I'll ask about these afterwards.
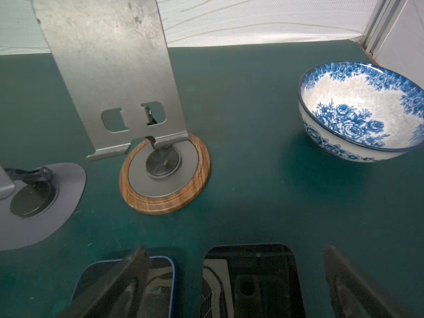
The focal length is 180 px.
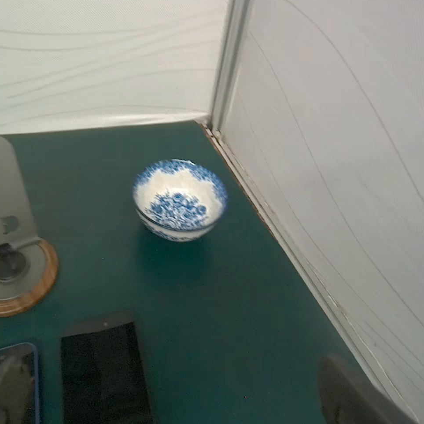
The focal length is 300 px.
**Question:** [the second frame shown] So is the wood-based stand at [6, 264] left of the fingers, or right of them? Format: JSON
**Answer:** {"value": "left"}

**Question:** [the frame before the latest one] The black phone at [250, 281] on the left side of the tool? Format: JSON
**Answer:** {"value": false}

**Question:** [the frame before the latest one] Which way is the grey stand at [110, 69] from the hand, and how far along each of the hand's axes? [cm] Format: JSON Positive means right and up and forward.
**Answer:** {"right_cm": -8.0, "up_cm": 8.1, "forward_cm": 6.9}

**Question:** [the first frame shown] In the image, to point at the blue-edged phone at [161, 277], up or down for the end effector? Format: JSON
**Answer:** {"value": "down"}

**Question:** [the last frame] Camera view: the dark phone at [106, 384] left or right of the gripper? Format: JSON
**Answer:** {"value": "left"}

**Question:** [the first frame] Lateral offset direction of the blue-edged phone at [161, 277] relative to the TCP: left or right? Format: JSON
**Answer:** {"value": "left"}

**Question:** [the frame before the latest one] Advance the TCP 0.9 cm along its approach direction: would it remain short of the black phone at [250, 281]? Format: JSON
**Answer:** {"value": true}

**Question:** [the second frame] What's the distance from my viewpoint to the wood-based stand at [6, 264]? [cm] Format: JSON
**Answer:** {"value_cm": 31.7}

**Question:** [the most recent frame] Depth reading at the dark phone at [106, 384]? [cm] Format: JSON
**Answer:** {"value_cm": 26.1}

